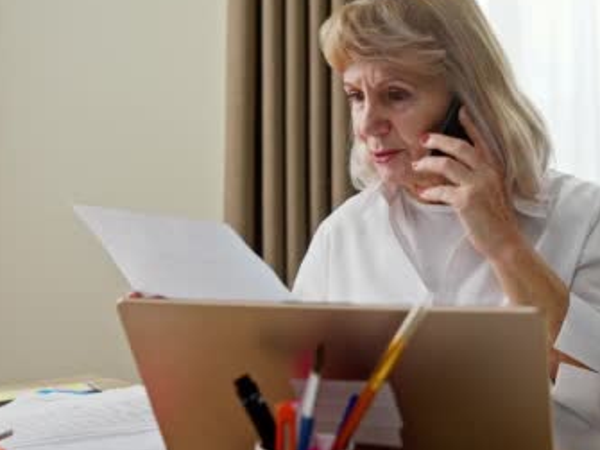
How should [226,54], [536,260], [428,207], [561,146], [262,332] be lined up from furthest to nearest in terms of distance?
1. [226,54]
2. [561,146]
3. [428,207]
4. [536,260]
5. [262,332]

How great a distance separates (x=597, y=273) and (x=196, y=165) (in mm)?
1412

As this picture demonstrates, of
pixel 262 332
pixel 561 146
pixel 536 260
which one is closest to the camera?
pixel 262 332

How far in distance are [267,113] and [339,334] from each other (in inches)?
65.0

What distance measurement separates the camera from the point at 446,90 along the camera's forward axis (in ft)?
4.64

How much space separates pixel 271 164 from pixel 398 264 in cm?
90

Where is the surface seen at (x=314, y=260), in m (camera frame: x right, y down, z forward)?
(0.02, 0.06, 1.58)

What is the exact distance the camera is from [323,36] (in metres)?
1.46

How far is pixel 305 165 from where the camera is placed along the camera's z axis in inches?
89.6

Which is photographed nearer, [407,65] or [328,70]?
[407,65]

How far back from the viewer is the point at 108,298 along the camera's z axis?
101 inches

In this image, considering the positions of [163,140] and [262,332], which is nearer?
[262,332]

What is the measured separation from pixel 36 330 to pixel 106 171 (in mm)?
472

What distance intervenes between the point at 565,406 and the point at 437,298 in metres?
0.27

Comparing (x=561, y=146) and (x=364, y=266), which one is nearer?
(x=364, y=266)

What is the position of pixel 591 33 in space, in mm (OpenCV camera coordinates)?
(596, -392, 1906)

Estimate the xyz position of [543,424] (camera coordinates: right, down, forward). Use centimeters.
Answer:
(17, 14, 64)

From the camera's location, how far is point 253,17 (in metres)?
2.31

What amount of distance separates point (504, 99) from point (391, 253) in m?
0.29

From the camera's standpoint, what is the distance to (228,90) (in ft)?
7.61

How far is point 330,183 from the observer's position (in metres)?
2.25

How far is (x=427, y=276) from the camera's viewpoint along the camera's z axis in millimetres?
1415

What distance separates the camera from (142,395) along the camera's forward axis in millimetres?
1259
